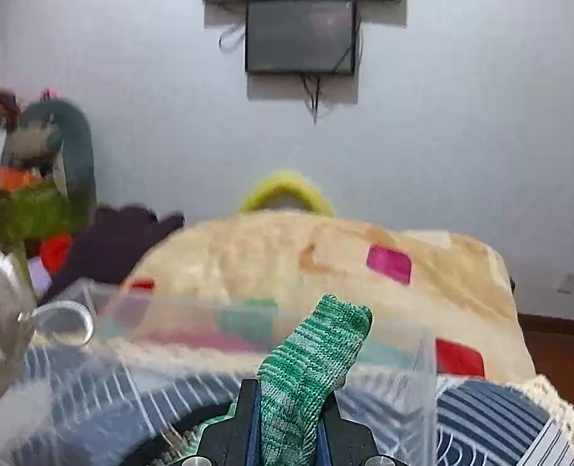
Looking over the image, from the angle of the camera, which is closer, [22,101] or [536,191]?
[536,191]

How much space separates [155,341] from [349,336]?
213 mm

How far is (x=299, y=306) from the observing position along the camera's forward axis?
559mm

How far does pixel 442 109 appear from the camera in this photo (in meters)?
1.295

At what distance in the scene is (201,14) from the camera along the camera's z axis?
4.381ft

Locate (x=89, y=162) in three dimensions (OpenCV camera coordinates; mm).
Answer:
(-862, -343, 1535)

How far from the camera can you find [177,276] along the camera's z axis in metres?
0.641

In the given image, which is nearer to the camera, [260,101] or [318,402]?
[318,402]

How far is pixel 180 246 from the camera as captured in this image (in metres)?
0.730

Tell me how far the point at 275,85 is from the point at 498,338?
118.4 centimetres

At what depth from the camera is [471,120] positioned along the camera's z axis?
1281mm

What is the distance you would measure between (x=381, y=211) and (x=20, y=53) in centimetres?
194.1

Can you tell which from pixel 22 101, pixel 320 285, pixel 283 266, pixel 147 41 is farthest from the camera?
pixel 22 101

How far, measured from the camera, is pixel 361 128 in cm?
138.2

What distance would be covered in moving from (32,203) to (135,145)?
19.88 inches

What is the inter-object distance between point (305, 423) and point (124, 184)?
1.733 metres

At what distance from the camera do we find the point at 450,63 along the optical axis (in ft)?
4.037

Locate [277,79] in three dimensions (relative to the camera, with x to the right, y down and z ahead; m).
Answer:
(-0.033, -0.585, 1.381)

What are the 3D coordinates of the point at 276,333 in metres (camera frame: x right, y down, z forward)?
(-0.007, 0.065, 0.245)

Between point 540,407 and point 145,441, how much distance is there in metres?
0.258

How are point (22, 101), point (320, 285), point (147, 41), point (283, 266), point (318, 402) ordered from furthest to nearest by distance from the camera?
point (22, 101) → point (147, 41) → point (283, 266) → point (320, 285) → point (318, 402)

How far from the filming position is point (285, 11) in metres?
1.221

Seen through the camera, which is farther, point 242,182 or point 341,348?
point 242,182
